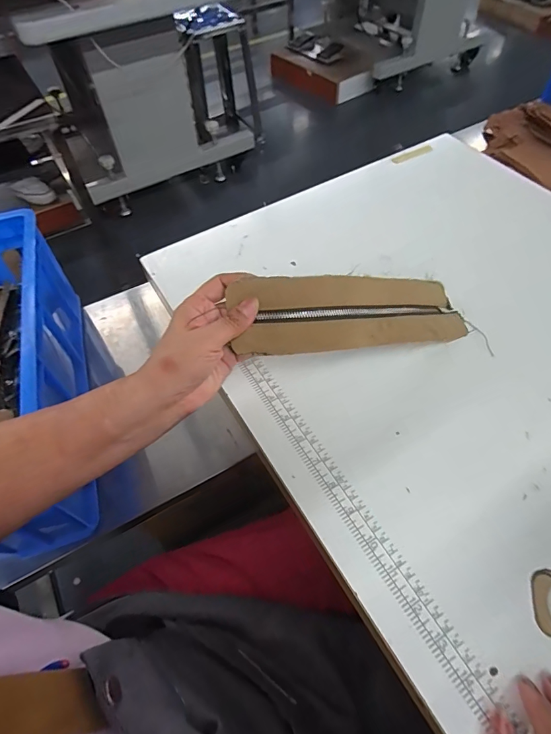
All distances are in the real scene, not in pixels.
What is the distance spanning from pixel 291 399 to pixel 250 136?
5.938ft

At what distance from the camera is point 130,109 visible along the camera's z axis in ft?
5.11

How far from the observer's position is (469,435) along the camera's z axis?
0.37 m

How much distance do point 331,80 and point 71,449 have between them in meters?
2.57

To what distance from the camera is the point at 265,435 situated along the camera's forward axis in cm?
38.3

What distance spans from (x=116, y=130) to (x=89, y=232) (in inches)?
15.61

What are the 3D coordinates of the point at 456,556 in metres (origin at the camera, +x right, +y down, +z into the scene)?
(0.138, 0.145, 0.316)

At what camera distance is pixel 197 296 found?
0.36 metres

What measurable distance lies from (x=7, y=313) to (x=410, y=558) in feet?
2.00

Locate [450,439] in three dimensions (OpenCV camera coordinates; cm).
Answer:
(15.8, 6.5, 37.2)

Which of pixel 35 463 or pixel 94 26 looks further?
pixel 94 26

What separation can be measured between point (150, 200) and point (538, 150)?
1.52m

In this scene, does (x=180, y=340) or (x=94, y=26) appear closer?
(x=180, y=340)

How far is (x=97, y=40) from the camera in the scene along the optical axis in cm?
130.4

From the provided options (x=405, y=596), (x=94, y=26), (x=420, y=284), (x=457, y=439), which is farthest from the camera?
(x=94, y=26)

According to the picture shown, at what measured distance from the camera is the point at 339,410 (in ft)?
1.29

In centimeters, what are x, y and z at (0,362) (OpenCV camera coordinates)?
(-36.4, -0.6, 54.6)

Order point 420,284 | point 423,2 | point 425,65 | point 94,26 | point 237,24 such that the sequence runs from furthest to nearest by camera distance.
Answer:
point 425,65 > point 423,2 > point 237,24 > point 94,26 > point 420,284

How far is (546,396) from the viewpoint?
39.0 cm

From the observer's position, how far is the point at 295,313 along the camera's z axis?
36.5 centimetres

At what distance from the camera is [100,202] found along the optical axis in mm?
1744

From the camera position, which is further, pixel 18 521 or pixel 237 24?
pixel 237 24

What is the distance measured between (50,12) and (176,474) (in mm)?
1273
